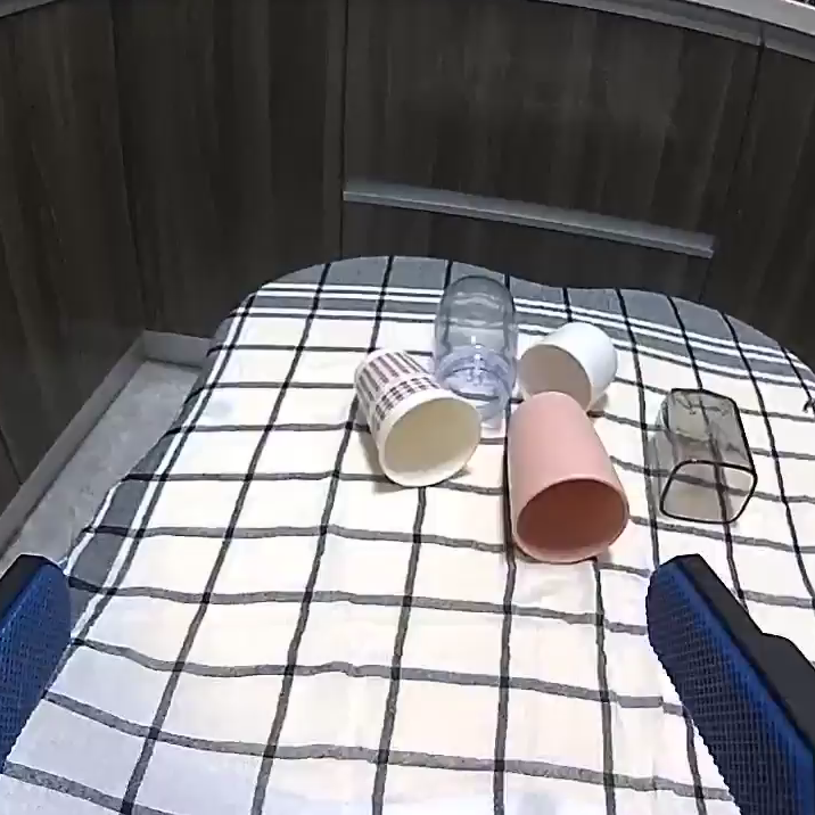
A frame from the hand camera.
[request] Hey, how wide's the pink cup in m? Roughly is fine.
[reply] 0.07
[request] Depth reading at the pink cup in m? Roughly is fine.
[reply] 0.44
